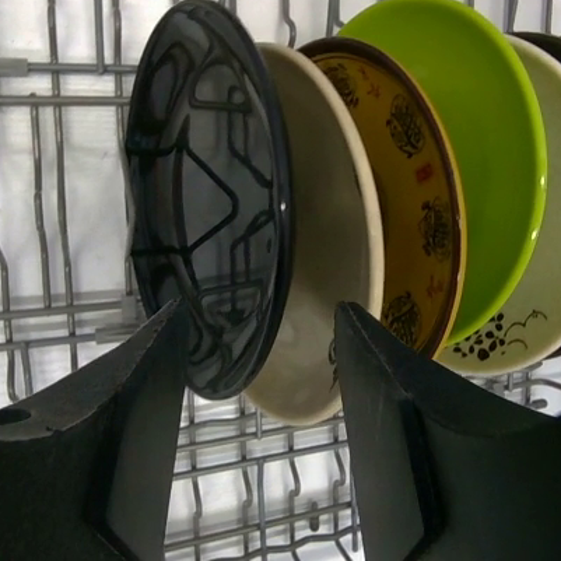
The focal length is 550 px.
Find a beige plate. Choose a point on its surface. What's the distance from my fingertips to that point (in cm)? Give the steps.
Where the fingertips would meet: pixel (259, 315), depth ~ 14.9 cm
Beige plate: pixel (330, 211), depth ~ 18.9 cm
Ahead = object depth - fingertip depth = 18.9 - 14.9 = 4.0 cm
Right of the fingertips ~ 2.4 cm
Down from the fingertips ~ -2.9 cm
Straight-line distance = sqrt(ahead**2 + right**2 + down**2) = sqrt(4.0**2 + 2.4**2 + (-2.9)**2) = 5.5 cm
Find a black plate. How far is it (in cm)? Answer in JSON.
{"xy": [204, 190], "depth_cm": 20.8}
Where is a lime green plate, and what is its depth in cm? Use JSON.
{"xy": [470, 128], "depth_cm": 19.9}
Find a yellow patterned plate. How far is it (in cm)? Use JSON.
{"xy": [407, 197], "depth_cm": 20.4}
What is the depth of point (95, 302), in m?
0.274
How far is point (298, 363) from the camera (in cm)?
21.6
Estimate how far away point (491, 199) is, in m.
0.192
